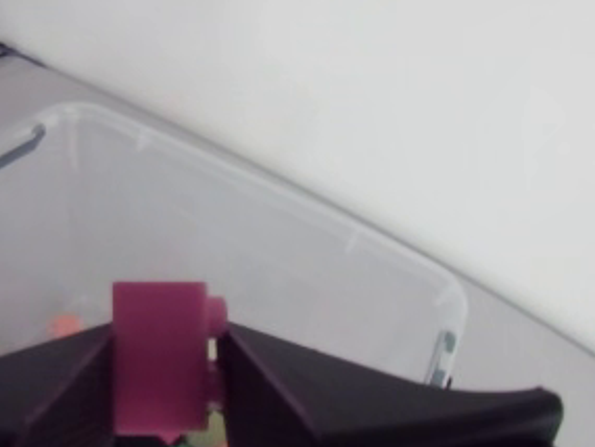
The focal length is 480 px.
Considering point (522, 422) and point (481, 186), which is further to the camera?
point (481, 186)

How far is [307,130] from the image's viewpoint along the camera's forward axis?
55.2 centimetres

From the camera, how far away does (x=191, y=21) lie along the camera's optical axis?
544mm

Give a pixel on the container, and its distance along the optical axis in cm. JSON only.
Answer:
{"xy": [353, 264], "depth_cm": 25.2}

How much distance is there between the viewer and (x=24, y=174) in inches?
10.66

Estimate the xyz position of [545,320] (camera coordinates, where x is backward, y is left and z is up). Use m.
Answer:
(-0.510, -0.306, -0.114)

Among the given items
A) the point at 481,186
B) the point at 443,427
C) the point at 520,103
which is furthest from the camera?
the point at 481,186

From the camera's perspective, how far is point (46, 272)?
319mm

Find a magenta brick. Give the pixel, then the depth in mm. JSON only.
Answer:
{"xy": [161, 354], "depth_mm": 91}

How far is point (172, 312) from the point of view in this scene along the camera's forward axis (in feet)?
0.307

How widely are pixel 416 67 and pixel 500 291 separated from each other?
0.891 feet

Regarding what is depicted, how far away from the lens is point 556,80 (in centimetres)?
38.8

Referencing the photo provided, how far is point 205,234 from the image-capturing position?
0.923ft

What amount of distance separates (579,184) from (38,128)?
0.483m

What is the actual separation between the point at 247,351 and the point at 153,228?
0.768 feet

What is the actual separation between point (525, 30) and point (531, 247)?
22.7 cm

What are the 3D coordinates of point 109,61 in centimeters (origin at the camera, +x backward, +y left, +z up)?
(-63.7, 27.1, 24.3)

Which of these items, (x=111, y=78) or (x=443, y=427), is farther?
(x=111, y=78)

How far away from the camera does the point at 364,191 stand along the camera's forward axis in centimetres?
55.8
